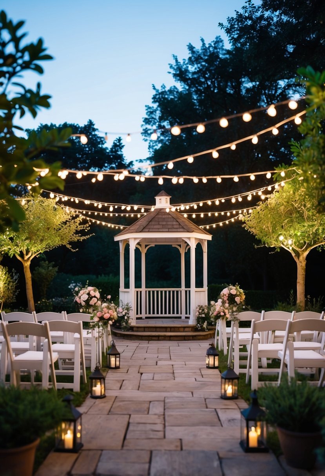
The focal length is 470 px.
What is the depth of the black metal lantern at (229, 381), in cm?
530.9
